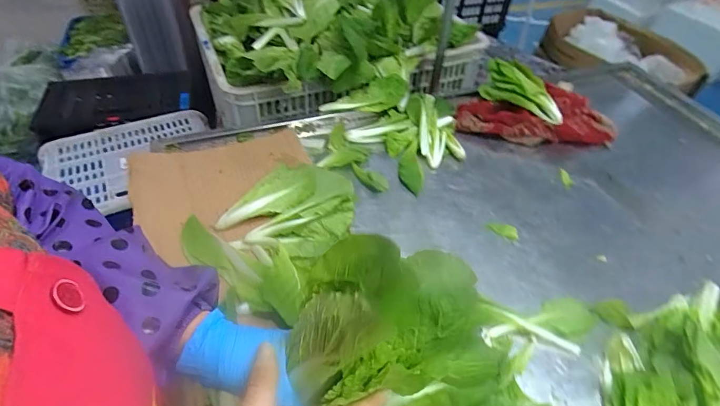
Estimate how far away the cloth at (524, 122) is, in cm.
81.0
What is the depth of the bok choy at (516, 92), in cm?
79.2
